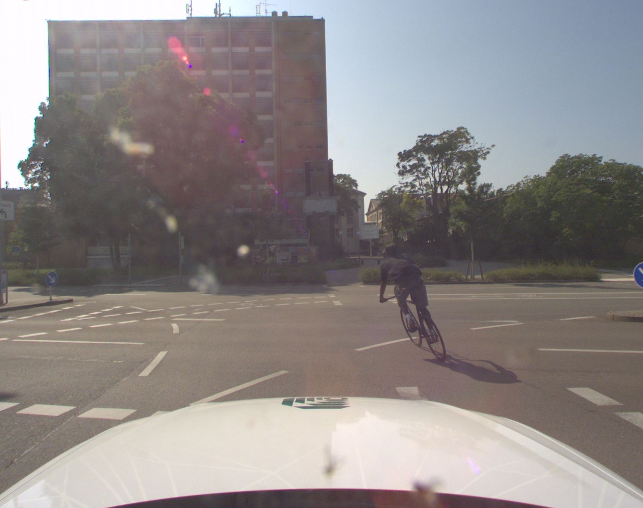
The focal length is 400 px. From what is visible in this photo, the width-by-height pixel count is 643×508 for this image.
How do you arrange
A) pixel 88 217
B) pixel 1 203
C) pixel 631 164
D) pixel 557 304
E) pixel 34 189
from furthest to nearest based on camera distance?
1. pixel 34 189
2. pixel 88 217
3. pixel 631 164
4. pixel 1 203
5. pixel 557 304

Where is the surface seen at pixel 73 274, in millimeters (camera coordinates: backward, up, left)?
(-28531, -1466, 17891)

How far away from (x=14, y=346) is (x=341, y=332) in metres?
5.93

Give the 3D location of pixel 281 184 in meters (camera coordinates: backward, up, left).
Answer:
(-62.78, 10.77, 6.42)

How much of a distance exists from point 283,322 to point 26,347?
4.97 m

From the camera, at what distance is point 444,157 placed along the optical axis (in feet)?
181

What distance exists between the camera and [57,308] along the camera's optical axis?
1376cm

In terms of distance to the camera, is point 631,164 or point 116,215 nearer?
point 631,164

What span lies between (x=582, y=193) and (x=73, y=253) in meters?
52.6

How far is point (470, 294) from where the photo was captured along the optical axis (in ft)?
51.4

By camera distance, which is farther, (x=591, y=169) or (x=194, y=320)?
(x=591, y=169)

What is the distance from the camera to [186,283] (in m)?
26.8

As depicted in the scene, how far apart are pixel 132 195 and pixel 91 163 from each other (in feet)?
15.4

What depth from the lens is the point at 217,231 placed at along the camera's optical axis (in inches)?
1439

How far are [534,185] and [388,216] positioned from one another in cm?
3181

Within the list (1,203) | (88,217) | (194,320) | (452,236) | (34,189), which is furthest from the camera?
(452,236)

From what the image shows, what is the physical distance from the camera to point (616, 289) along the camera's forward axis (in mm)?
16721

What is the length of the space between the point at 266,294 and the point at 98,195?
22.9 meters

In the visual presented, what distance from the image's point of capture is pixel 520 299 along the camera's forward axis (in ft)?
45.5

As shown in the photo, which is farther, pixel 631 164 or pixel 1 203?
pixel 631 164

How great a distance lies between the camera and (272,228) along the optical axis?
960 inches

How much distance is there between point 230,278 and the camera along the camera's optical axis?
82.3 feet

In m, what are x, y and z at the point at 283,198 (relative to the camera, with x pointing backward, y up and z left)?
(-62.75, 8.61, 6.01)
